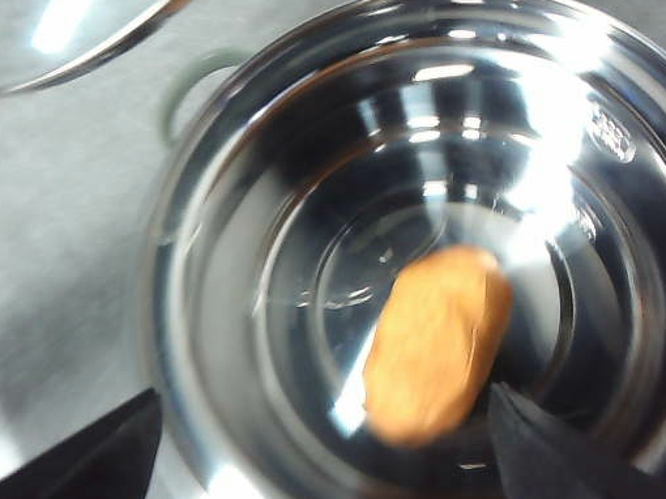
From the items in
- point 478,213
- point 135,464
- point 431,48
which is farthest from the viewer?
point 478,213

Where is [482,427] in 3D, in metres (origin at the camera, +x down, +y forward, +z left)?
(0.084, 0.278, -0.070)

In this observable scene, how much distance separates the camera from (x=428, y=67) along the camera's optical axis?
0.272 metres

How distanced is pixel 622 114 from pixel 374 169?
0.433 feet

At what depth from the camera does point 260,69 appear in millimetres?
269

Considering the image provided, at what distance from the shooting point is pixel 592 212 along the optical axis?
10.85 inches

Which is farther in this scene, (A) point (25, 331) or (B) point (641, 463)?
(A) point (25, 331)

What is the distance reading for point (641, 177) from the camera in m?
0.235

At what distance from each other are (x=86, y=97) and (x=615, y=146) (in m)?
0.392

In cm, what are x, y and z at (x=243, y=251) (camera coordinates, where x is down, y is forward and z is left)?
(0.1, 30.9, 4.7)

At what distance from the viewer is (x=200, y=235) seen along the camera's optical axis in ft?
0.906

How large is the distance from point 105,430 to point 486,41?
0.210 metres

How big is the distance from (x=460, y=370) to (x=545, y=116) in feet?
0.392

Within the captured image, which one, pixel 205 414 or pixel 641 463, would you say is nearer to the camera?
pixel 641 463

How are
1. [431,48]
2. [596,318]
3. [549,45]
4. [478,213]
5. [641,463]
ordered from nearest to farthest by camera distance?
[641,463], [549,45], [431,48], [596,318], [478,213]

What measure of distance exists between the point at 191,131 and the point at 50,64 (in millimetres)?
291

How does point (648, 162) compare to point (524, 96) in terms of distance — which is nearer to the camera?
point (648, 162)

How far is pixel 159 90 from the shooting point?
453mm

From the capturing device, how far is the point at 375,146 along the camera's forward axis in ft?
1.044

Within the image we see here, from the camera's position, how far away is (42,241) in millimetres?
440

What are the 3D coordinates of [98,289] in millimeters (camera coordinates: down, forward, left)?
(28, 416, 166)

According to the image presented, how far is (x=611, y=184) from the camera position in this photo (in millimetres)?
255

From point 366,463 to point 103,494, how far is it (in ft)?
0.671
